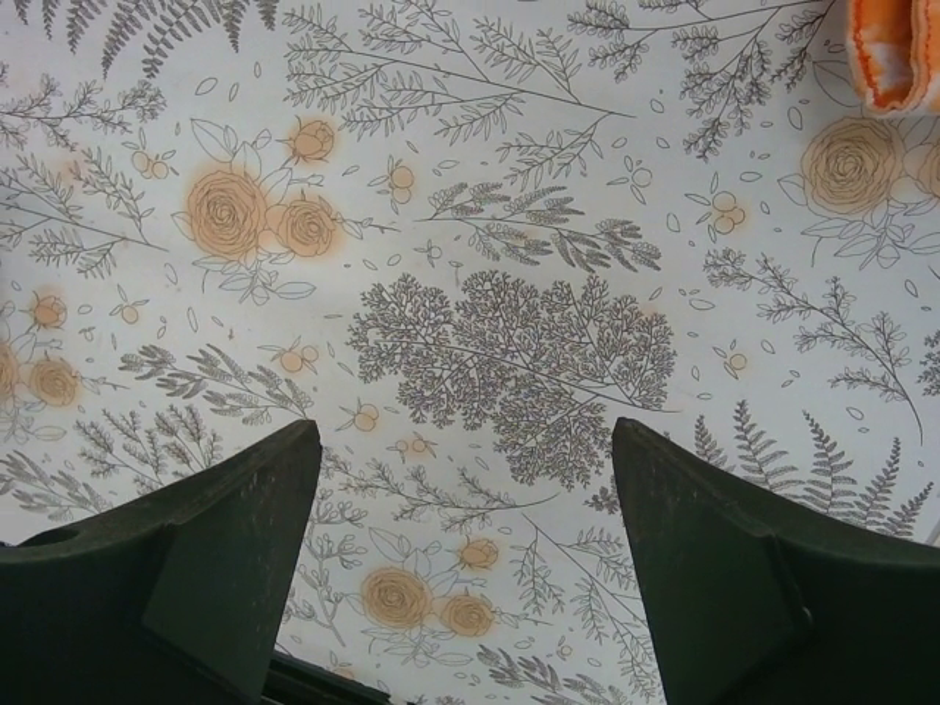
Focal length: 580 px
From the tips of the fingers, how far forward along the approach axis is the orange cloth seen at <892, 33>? 4.9 in
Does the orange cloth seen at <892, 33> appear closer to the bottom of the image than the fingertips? No
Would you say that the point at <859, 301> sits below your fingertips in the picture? No
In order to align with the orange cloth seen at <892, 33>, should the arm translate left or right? Right
